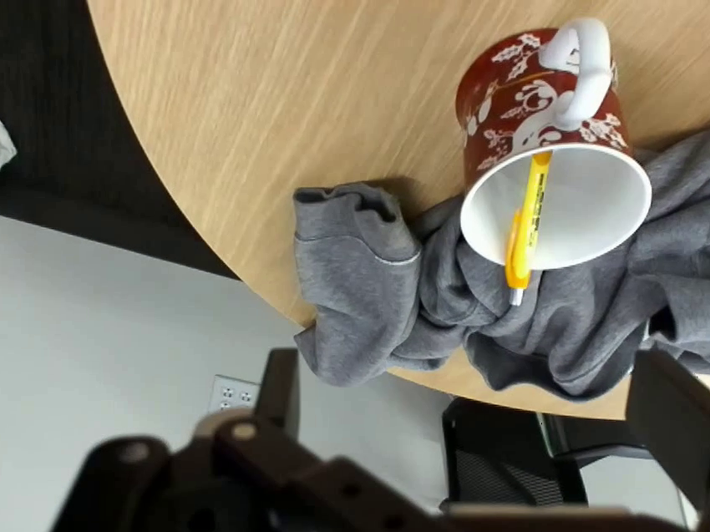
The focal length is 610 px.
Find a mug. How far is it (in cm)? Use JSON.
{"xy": [536, 94], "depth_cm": 29.1}
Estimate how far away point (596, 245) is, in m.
0.331
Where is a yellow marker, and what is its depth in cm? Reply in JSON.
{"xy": [525, 220], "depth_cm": 31.9}
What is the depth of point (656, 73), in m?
0.338
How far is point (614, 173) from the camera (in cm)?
30.4
